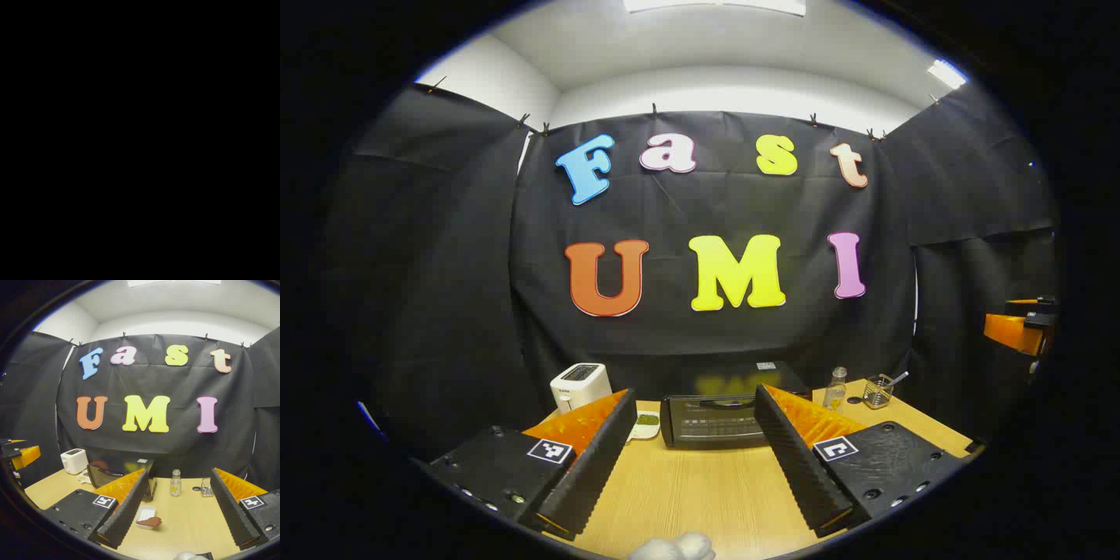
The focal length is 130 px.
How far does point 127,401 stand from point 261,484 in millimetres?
1311

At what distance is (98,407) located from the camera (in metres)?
1.016

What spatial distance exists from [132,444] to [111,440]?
180 mm

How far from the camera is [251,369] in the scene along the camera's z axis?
69.0cm

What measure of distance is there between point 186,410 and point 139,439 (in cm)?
43.7

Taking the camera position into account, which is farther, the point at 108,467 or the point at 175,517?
the point at 108,467

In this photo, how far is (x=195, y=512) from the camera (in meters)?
0.378

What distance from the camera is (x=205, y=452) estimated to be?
0.810 m

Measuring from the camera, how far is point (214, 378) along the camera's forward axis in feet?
2.670

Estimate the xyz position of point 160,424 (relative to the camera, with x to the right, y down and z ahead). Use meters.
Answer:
(0.150, 0.041, 0.919)

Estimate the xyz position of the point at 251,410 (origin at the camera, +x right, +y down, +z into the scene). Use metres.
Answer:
(0.905, -0.099, 0.705)

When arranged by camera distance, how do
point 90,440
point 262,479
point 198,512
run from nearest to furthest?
point 198,512
point 262,479
point 90,440

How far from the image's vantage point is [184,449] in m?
0.855

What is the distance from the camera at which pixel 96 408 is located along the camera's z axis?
102.0cm

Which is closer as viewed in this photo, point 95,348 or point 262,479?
point 262,479

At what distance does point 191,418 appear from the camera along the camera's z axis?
0.851 meters

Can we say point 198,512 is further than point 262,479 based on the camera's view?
No

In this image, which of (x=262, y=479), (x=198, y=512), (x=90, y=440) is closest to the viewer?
(x=198, y=512)

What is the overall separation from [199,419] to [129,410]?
545 millimetres

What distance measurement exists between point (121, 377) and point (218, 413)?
86.7cm

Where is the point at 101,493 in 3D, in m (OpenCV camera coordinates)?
(-0.041, 0.072, 0.090)

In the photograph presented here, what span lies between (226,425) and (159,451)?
57.4cm

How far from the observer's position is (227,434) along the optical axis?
768mm
